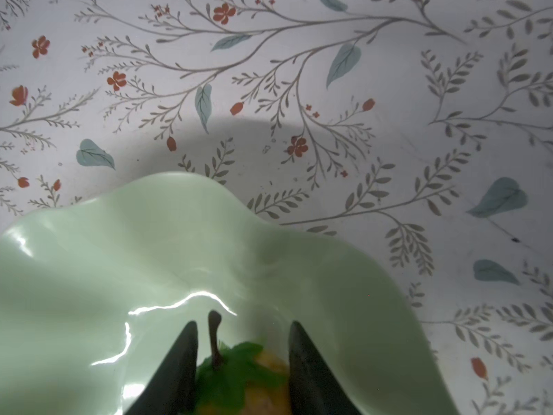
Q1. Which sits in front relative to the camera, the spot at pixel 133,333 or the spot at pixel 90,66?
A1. spot at pixel 133,333

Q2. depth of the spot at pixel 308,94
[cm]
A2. 16

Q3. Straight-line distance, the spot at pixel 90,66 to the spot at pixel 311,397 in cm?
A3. 23

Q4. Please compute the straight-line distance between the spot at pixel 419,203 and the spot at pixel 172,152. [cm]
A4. 16

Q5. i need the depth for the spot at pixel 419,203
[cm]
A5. 15

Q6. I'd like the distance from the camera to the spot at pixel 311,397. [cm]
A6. 7

